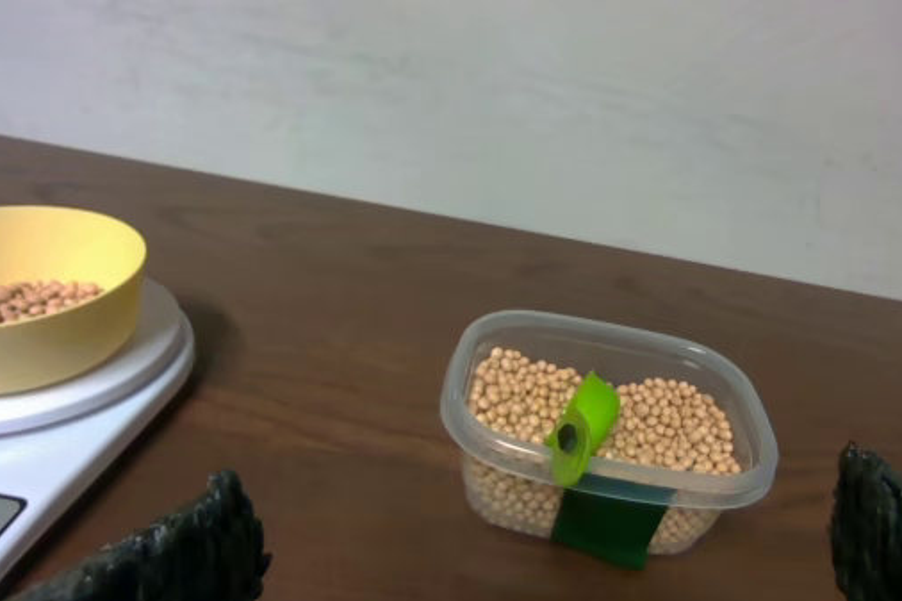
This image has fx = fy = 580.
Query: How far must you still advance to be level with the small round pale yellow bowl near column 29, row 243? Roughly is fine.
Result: The small round pale yellow bowl near column 29, row 243: 22 centimeters.
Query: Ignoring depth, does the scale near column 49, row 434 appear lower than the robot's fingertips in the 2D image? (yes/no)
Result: No.
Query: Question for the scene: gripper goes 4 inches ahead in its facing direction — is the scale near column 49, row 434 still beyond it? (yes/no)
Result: yes
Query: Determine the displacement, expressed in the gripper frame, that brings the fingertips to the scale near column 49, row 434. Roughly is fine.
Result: The fingertips will meet the scale near column 49, row 434 after a gripper-frame move of 22 centimeters left, 9 centimeters down and 14 centimeters forward.
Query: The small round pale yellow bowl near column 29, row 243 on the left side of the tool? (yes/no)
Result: yes
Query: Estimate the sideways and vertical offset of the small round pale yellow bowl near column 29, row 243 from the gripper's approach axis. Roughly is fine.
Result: To center the small round pale yellow bowl near column 29, row 243 on the tool axis, the gripper moves 27 centimeters left and 2 centimeters down.
